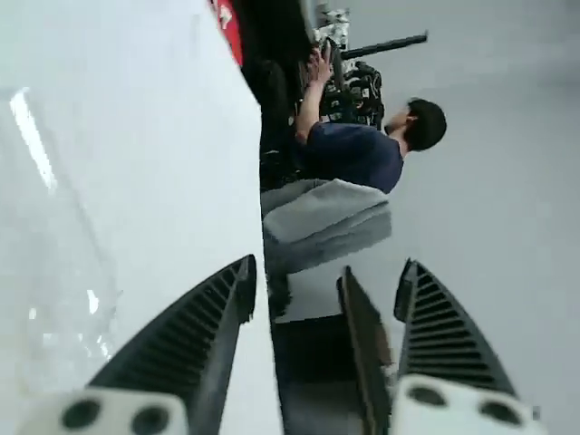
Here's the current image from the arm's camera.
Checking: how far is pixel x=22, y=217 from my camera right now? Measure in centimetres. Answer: Approximately 16.9cm.
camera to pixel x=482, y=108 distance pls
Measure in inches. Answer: Approximately 87.4in.
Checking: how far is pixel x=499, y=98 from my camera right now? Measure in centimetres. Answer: Approximately 221.9cm.
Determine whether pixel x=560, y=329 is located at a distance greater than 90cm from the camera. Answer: Yes.
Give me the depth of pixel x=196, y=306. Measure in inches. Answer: Approximately 4.1in.
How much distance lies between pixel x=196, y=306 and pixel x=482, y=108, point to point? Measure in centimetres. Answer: Approximately 242.8cm.
